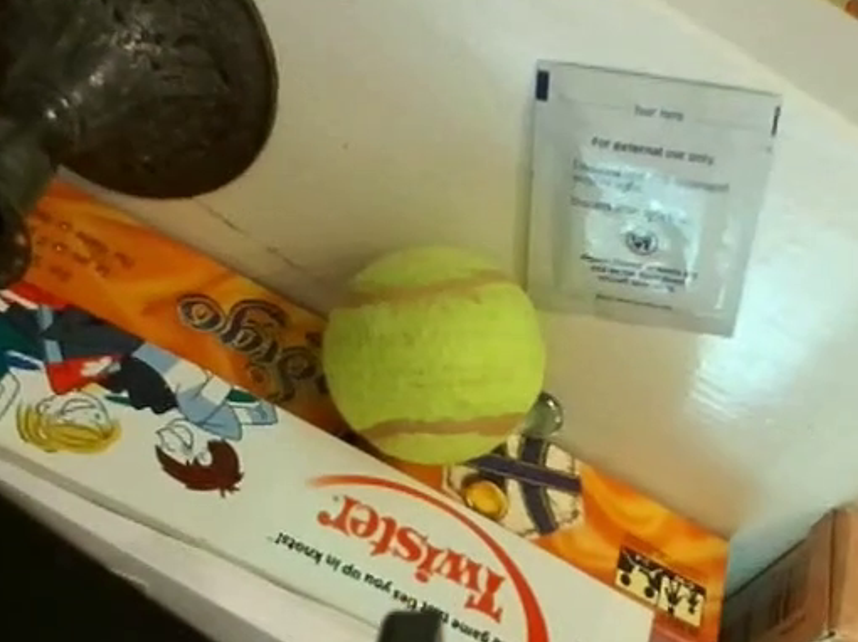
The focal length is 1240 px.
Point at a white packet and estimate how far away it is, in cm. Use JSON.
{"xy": [650, 140], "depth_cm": 32.5}
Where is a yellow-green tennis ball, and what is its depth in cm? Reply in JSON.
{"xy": [433, 333], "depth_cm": 32.5}
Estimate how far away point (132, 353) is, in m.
0.334
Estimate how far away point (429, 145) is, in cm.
34.2
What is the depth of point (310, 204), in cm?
36.3
